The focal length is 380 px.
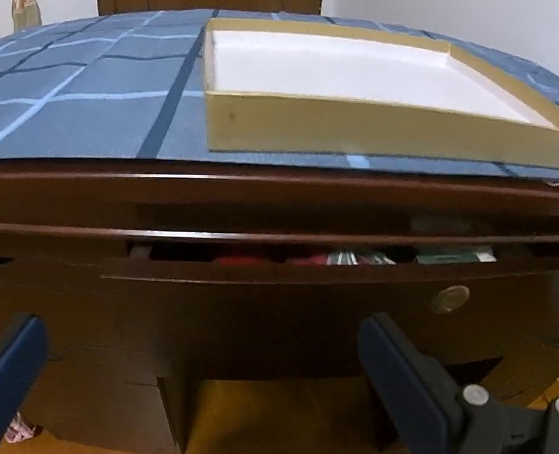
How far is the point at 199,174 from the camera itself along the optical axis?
0.571ft

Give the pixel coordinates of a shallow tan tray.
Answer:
[366, 97]

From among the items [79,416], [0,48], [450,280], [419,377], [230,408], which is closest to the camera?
[419,377]

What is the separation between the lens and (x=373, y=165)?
0.188 m

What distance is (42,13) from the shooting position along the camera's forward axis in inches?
36.60

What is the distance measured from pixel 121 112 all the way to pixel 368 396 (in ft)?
2.888

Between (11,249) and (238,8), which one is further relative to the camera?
(238,8)

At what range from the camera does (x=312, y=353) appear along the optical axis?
254 mm

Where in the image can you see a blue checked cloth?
[41,97]

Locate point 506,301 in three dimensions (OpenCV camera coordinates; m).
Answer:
(0.177, 0.057, 0.246)

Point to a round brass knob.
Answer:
[450,298]

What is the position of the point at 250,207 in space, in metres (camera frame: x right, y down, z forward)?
(-0.015, -0.010, 0.199)

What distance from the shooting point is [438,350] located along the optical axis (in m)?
0.272

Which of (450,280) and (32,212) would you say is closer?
(32,212)

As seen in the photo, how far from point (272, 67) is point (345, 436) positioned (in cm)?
79.5

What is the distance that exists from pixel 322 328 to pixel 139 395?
0.324 meters

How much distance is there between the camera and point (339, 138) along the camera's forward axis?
18.8 centimetres

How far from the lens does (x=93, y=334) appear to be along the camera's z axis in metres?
0.331

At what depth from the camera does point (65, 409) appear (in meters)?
0.490

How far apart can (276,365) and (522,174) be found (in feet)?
0.699
